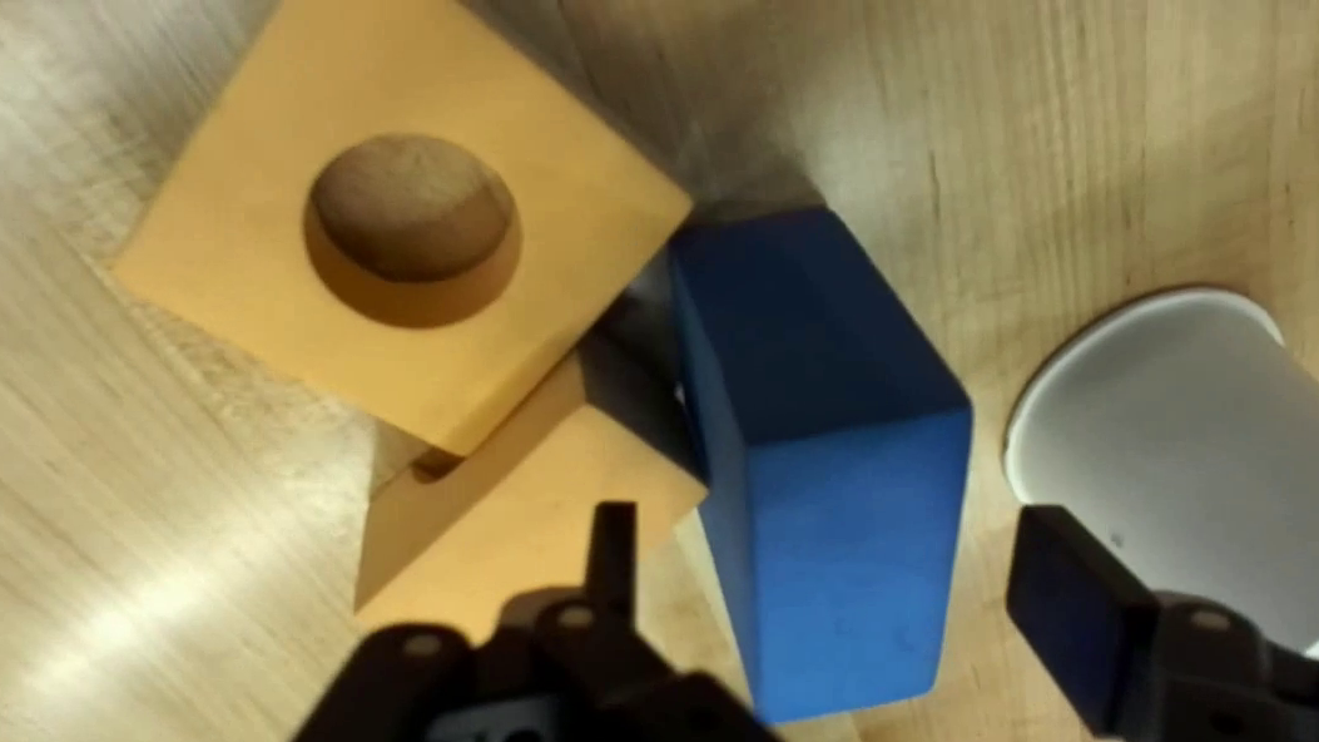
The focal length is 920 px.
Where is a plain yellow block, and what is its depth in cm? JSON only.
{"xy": [545, 508], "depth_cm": 19.3}
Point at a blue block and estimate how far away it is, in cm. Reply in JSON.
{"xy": [834, 464], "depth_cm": 15.1}
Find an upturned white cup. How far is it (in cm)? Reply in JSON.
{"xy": [1230, 478], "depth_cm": 20.3}
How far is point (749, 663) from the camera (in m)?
0.191
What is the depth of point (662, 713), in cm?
9.3
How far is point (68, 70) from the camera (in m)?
0.161
